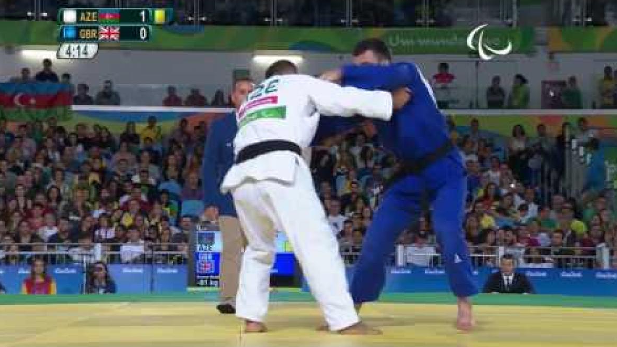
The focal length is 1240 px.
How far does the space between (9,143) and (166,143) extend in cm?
294

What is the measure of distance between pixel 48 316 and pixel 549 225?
37.9 feet

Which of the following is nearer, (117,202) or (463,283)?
(463,283)

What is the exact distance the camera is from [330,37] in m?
24.9

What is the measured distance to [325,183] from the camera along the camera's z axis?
2055 cm

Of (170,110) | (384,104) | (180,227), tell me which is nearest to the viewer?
(384,104)

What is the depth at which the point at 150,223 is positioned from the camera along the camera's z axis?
709 inches

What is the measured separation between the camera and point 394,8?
25.1 metres

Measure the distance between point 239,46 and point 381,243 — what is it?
58.5ft

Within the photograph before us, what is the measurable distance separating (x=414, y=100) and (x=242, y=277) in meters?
1.44

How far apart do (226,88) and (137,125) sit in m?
2.05

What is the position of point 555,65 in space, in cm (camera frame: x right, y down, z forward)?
(509, -222, 2567)

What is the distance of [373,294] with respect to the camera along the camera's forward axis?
738cm

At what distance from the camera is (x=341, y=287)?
6.49 meters

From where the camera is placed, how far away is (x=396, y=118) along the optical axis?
7.21 m

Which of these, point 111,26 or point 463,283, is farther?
point 111,26

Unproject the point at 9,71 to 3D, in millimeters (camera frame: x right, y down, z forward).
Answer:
(-6214, -2111, 25834)

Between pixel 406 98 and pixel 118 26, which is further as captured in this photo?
pixel 118 26

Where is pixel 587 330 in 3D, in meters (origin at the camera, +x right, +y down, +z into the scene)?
(1.62, 0.91, 7.23)

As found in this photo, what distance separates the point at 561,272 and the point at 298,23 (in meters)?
11.7

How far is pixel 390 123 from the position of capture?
724cm

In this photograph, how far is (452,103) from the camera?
24.0 metres

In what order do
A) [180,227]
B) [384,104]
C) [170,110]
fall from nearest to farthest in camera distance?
[384,104], [180,227], [170,110]
